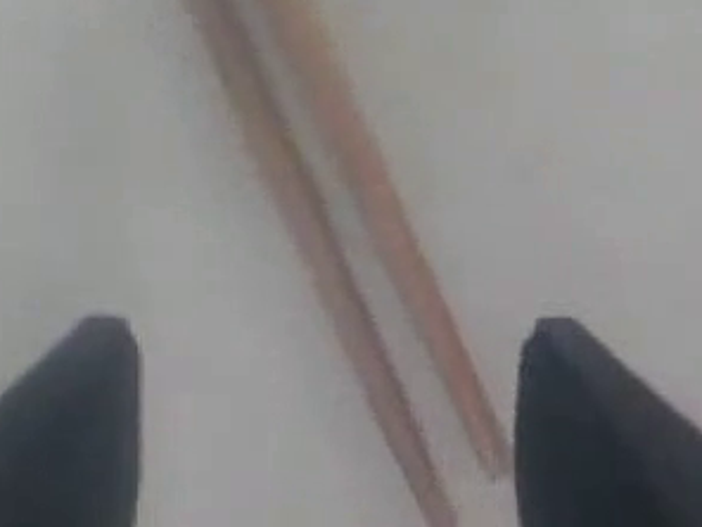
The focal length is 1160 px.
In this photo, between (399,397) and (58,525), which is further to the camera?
(399,397)

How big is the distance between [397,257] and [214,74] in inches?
2.00

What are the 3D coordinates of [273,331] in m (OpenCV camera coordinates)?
(-0.015, 0.013, 0.233)

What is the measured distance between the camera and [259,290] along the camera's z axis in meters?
0.23

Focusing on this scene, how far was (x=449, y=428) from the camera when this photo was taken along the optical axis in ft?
0.80

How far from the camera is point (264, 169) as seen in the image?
223mm

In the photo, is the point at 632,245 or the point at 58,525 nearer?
the point at 58,525

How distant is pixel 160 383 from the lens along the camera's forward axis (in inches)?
9.22

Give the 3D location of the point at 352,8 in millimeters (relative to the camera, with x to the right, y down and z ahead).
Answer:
(0, -48, 216)

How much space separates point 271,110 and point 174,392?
5.9 cm

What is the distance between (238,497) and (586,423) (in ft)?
0.51

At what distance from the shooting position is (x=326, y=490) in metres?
0.24

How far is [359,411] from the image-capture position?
24.0cm

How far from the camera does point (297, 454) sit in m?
0.24

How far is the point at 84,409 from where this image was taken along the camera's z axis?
0.10 m

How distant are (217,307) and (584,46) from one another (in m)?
0.09

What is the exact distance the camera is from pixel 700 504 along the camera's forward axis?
3.31 inches

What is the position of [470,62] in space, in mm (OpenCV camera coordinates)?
(23, -38, 221)

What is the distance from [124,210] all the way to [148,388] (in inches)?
1.43

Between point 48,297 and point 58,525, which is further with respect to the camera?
point 48,297

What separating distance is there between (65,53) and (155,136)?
2.3 cm
